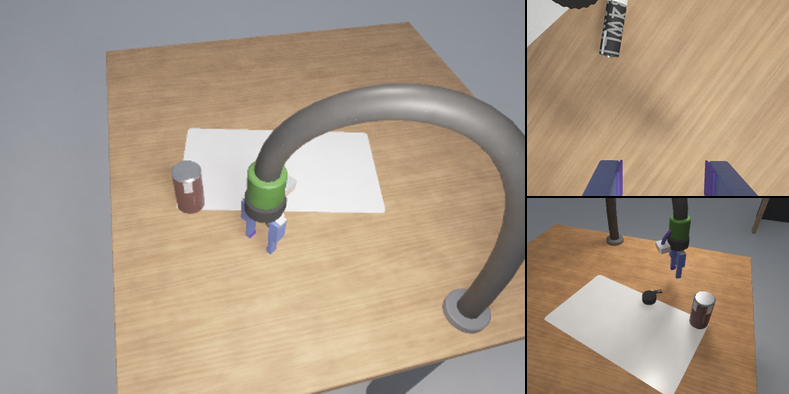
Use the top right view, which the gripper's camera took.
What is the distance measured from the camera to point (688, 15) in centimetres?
17.0

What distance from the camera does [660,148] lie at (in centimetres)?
18.1

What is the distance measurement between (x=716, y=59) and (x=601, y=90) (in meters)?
0.09

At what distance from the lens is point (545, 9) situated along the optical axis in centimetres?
16.5

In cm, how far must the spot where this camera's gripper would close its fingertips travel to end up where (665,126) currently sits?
5.5

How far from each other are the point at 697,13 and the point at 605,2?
0.220 ft

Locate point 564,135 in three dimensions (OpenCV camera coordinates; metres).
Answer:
(-0.073, 0.029, 0.178)

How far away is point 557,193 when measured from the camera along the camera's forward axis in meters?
0.18

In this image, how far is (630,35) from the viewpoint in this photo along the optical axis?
170mm

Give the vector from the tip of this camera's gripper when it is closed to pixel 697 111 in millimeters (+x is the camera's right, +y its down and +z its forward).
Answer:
(27, -33, 50)

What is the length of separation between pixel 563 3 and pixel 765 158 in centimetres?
18.8

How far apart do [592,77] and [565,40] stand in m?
0.03

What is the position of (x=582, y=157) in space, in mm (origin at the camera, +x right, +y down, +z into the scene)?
(-60, 47, 180)

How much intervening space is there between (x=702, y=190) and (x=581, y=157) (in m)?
0.10

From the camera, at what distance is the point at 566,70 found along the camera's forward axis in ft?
0.56

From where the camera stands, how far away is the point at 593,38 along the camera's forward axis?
17.0 cm

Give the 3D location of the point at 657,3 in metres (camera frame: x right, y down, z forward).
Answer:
(-0.001, -0.069, 0.168)

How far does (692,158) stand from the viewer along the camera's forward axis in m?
0.18

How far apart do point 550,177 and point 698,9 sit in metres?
0.17

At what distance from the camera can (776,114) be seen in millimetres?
181
